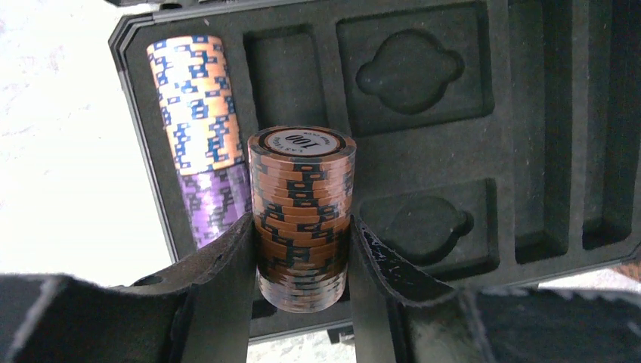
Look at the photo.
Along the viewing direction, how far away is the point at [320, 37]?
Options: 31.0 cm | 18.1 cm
18.1 cm
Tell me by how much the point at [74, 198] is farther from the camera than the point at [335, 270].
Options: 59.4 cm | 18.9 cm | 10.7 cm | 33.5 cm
10.7 cm
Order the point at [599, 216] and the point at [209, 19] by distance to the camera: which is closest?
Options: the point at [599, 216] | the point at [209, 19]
the point at [209, 19]
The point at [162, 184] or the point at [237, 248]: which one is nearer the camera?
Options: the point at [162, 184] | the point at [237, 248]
the point at [237, 248]
